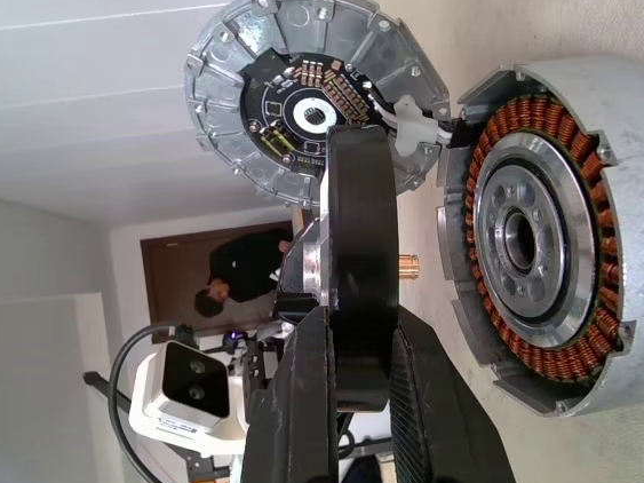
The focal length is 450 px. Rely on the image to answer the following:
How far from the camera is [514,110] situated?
4.92 inches

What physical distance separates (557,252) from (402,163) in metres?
0.071

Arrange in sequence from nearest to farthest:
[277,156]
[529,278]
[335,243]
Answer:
[335,243], [529,278], [277,156]

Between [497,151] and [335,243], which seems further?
[497,151]

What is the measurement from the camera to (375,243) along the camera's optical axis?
0.294 ft

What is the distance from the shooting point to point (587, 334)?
0.112 m

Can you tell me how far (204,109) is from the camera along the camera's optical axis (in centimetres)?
15.9

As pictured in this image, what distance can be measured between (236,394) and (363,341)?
0.166m

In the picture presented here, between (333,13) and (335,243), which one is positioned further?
(333,13)

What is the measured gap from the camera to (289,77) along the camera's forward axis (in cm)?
15.1

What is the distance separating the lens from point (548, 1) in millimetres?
141

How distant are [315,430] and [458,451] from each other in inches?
0.78

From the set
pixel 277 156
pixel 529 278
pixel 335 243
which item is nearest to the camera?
pixel 335 243

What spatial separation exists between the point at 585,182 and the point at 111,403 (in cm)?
26.6

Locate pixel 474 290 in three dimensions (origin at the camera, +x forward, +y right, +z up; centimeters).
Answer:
(17.1, 5.7, -1.8)

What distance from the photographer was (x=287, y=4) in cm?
12.9

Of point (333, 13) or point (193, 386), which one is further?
point (193, 386)

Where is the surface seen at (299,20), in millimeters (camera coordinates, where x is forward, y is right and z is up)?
(132, -7, 65)

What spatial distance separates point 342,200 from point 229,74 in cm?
8.1

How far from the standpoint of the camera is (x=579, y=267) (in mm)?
108

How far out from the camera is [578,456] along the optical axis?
156 mm

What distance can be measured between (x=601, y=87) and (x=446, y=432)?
7.9cm

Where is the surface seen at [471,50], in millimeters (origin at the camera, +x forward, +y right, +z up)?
(191, 62, 79)
